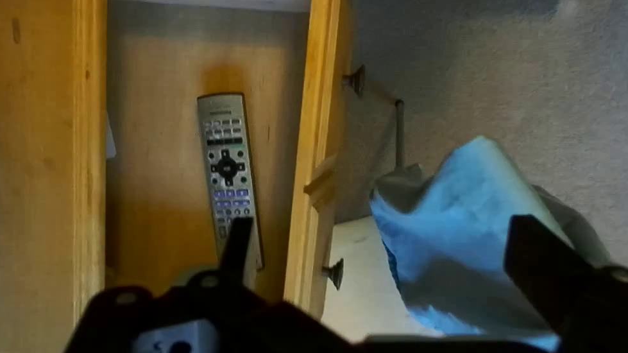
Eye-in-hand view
Pixel x=550, y=143 and pixel x=139, y=242: distance in inches?
Answer: 33.1 in
How far away from the viewer does pixel x=301, y=348 sit in inches?
Answer: 3.4 in
what is distance of the silver remote control near x=230, y=178 to the camera
I need it in inches.
Answer: 20.1 in
How far does the camera sit from pixel x=344, y=208 in inches?
Answer: 43.0 in
Farther one, pixel x=463, y=102 or pixel x=257, y=33?
Answer: pixel x=463, y=102
Estimate how far from the lens pixel x=550, y=143 is. I need it in inches.
Answer: 39.4 in
